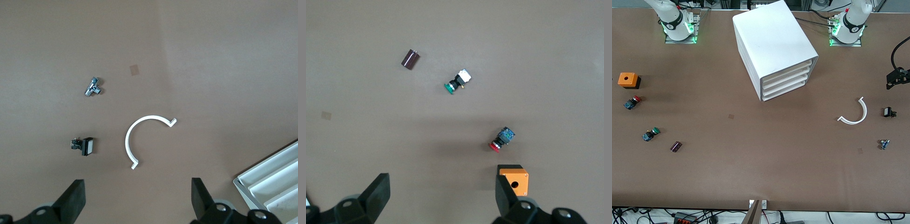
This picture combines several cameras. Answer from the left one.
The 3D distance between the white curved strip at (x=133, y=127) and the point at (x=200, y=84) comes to 23.8 centimeters.
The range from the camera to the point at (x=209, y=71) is 53.4 centimeters.
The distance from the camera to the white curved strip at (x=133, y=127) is 53.9 centimeters.
